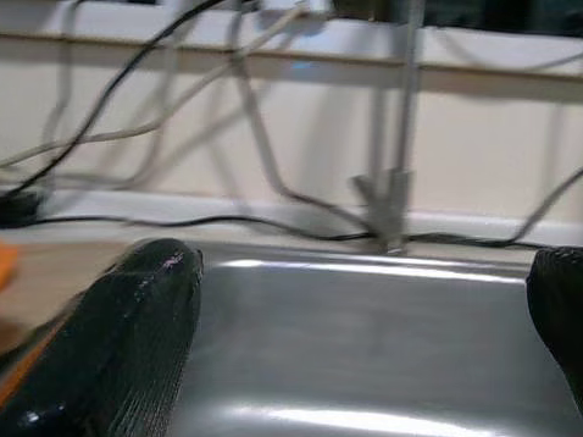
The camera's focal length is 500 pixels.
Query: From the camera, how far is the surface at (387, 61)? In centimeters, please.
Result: 52.5 cm
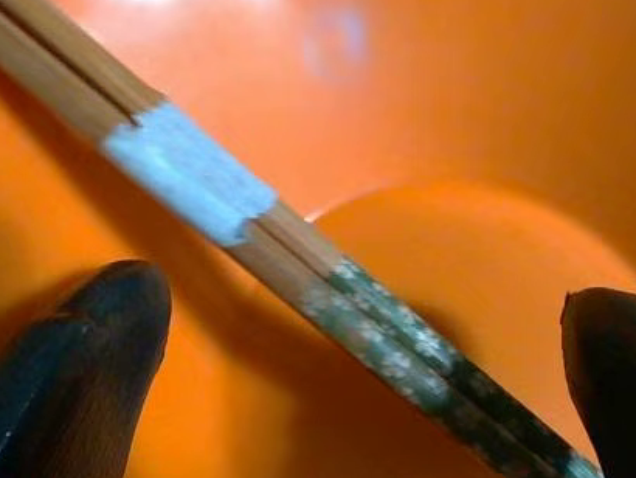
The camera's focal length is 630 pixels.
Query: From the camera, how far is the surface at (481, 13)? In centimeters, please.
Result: 14.9 cm
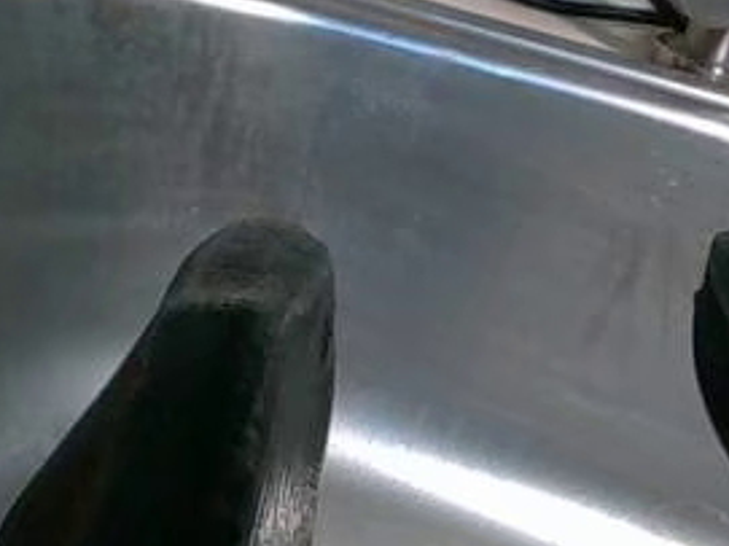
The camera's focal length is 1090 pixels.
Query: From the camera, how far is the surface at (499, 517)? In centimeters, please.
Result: 41.7 cm
